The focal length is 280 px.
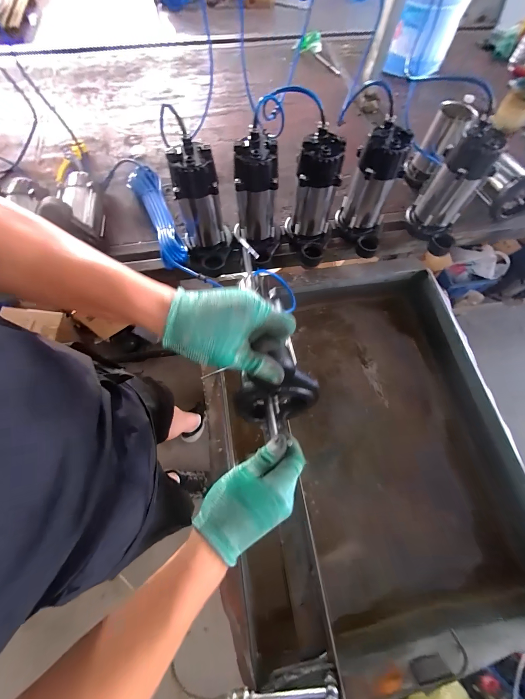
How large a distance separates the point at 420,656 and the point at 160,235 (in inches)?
37.28

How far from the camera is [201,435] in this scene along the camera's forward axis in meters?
1.282

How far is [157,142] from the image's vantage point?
34.93 inches

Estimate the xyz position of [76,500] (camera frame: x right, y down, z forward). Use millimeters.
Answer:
(-175, 143, 268)

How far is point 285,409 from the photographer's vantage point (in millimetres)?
437

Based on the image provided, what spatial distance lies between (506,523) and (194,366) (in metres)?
1.126

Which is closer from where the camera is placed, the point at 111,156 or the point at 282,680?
the point at 282,680

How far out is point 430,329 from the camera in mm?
723

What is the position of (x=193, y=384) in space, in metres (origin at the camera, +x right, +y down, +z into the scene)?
(-0.308, 0.159, 1.272)

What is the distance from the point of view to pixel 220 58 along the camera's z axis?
3.560ft

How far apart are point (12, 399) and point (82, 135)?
42.79 inches

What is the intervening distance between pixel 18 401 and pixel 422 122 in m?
1.370

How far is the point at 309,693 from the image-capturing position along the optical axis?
0.393m

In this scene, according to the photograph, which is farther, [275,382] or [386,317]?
[386,317]

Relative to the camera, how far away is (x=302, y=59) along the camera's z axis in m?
1.093

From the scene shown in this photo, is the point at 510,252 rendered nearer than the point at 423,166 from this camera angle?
No

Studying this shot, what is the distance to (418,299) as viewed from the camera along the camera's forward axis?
0.734 metres

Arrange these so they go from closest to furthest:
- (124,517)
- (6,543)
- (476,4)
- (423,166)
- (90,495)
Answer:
(6,543), (90,495), (124,517), (423,166), (476,4)

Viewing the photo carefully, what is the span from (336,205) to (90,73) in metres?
1.058

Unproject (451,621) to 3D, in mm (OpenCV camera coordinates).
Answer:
(327, 470, 491)

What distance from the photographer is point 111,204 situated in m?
0.812

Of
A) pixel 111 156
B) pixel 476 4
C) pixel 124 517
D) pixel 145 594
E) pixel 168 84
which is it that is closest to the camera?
pixel 145 594

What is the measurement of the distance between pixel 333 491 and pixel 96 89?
1.490m
